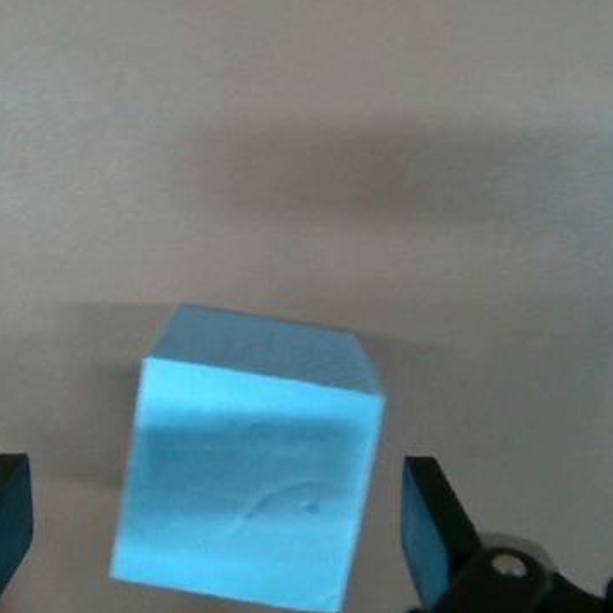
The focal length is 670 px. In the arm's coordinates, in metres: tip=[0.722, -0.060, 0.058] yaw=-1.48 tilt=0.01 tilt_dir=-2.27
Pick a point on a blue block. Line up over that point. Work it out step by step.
Blue block: at (257, 422)
Going straight down, the gripper lands at: (216, 491)
Error right in the image ≈ 0.011 m
Error up in the image ≈ 0.018 m
Image right, in the arm's axes = (cos(yaw), sin(yaw)) = (cos(-1.48), sin(-1.48)) = (0.091, -0.996)
Image up, in the arm's axes = (-sin(yaw), cos(yaw)) = (0.996, 0.091)
Move = error right × image right + error up × image up = 0.011 × (0.091, -0.996) + 0.018 × (0.996, 0.091) = (0.019, -0.009) m
Goal = tip + move = (0.722, -0.060) + (0.019, -0.009) = (0.741, -0.069) m
Distance to move = √(0.019² + (-0.009)²) = 0.021 m
Lined up already (within 0.02 m)? 0.021 ≥ 0.02, so no
